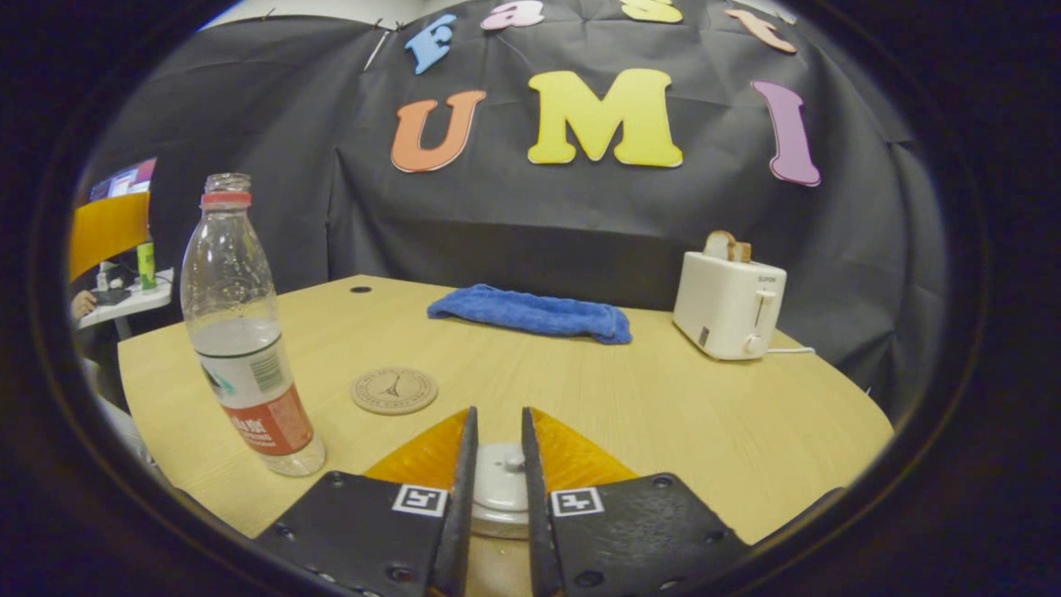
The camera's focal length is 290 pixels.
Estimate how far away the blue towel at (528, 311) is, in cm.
55.7
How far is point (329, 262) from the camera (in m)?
0.95
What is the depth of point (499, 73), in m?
0.65
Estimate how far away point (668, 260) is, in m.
0.56
